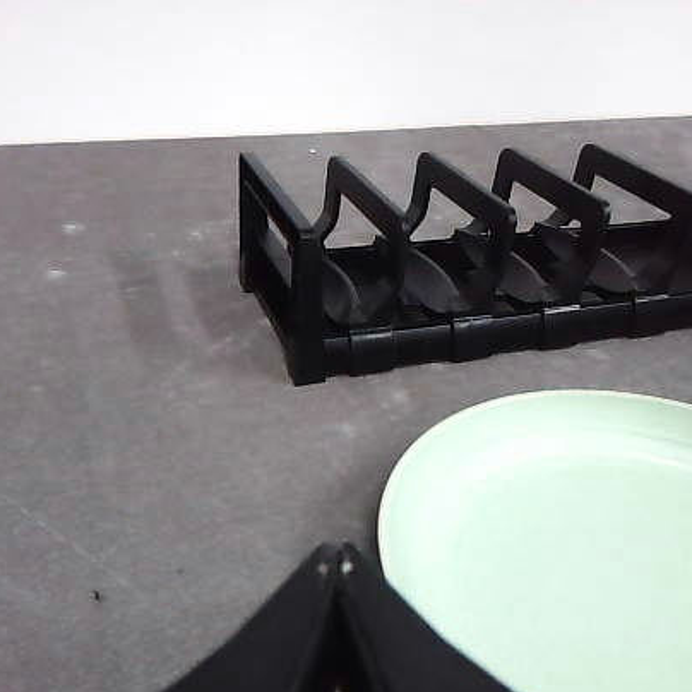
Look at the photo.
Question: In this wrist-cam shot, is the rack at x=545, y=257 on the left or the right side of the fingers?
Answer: right

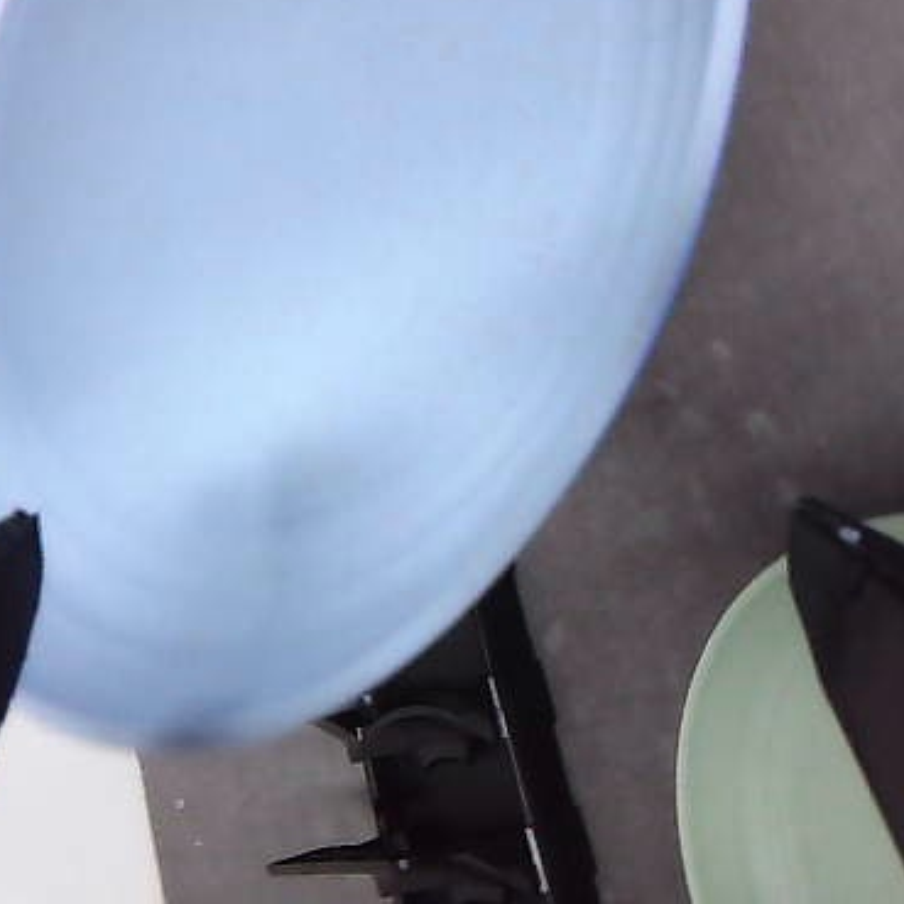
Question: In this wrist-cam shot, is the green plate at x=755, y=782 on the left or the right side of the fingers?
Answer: right

